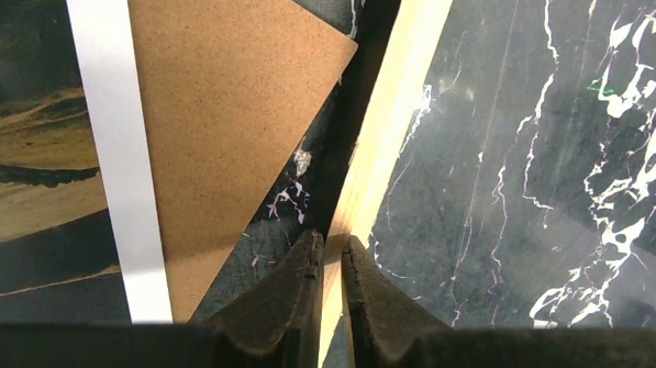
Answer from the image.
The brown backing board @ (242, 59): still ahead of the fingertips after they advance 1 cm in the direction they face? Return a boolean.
True
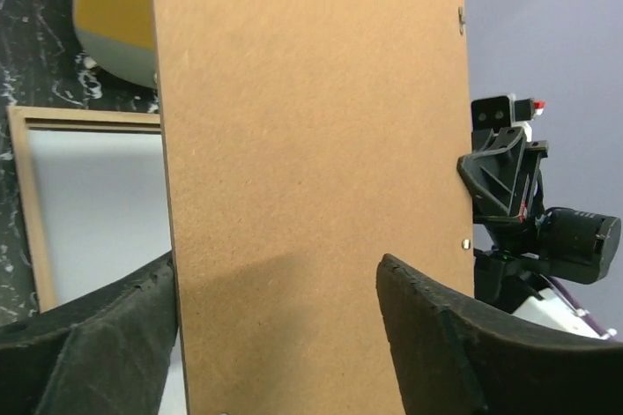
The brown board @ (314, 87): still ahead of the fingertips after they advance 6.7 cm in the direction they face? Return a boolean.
True
